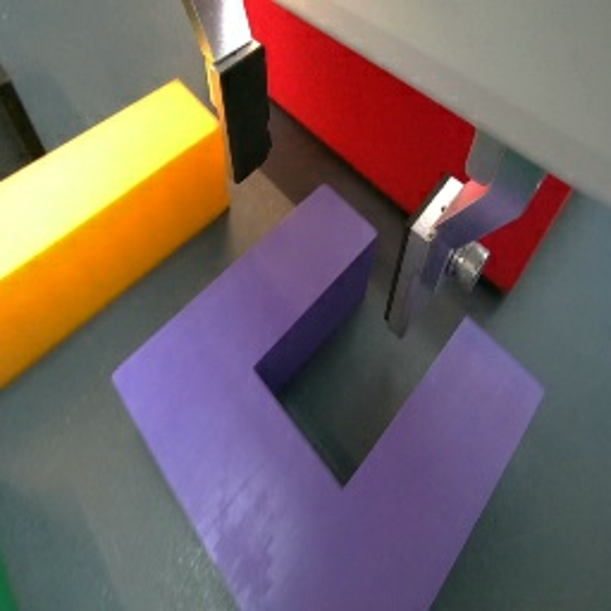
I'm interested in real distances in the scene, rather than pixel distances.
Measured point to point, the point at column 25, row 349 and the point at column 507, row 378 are 17.9 centimetres apart.
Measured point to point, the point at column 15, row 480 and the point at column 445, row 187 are 16.6 centimetres apart.
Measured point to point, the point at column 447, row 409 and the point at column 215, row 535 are 7.4 centimetres apart.
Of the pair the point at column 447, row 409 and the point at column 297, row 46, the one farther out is the point at column 297, row 46.
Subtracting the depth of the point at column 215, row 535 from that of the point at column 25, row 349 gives 4.8 centimetres.
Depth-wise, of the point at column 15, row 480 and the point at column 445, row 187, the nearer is the point at column 445, row 187.
